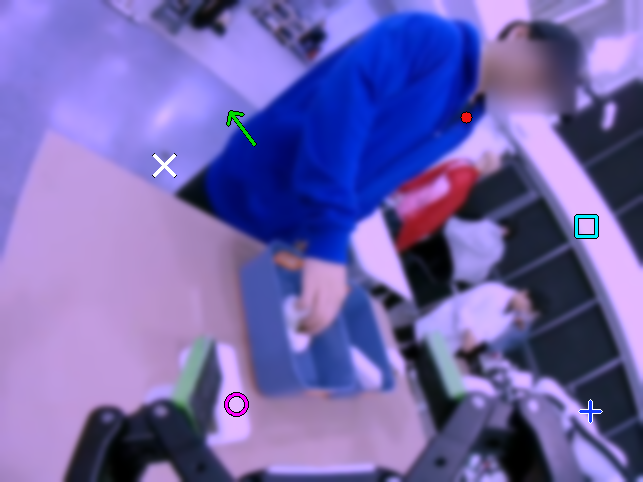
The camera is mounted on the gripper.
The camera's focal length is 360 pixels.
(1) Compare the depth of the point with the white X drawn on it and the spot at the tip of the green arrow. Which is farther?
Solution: spot at the tip of the green arrow
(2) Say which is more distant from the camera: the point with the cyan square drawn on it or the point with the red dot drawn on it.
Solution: point with the cyan square drawn on it
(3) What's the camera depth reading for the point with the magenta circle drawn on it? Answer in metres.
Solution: 0.43
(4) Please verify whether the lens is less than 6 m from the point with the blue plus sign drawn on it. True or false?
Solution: True
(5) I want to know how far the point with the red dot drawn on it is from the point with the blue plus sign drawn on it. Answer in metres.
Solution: 4.23
